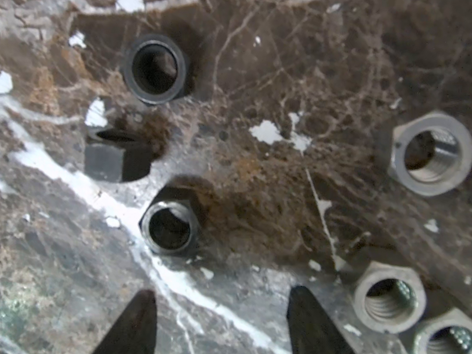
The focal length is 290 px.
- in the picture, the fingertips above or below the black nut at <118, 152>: below
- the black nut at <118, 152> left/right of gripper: left
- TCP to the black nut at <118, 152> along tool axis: 1.5 cm
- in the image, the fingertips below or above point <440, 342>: above
